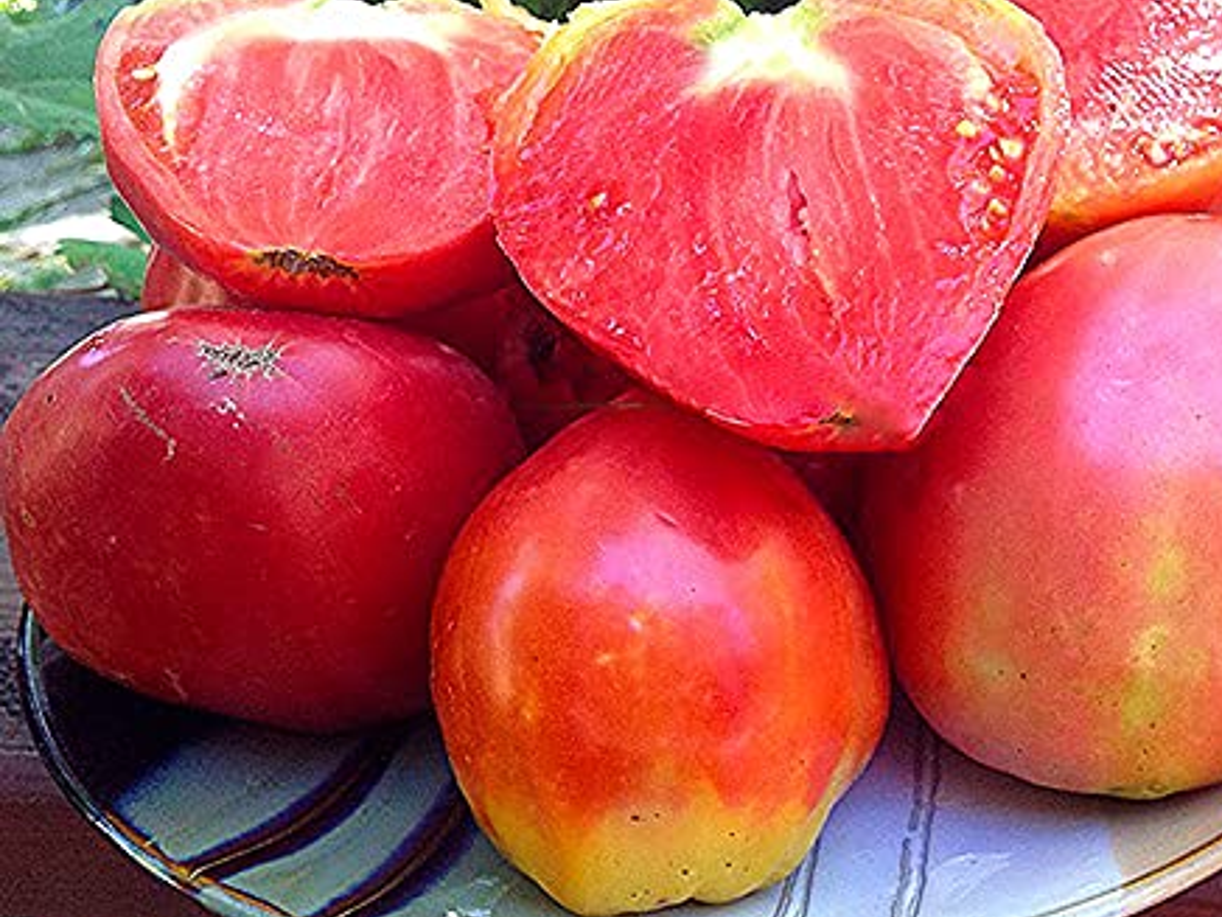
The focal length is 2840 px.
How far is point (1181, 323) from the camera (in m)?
0.53
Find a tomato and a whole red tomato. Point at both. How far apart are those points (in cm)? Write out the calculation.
Tomato: pixel (786, 192), depth ≈ 51.2 cm
Whole red tomato: pixel (651, 666), depth ≈ 49.4 cm
Difference in the image plane ≈ 8.7 cm
Depth difference = 51.2 − 49.4 = 1.8 cm
Distance = √(difference in the image plane² + depth difference²) = √(8.7² + 1.8²) = 8.9 cm
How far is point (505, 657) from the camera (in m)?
0.50
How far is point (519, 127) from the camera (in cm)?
53.2
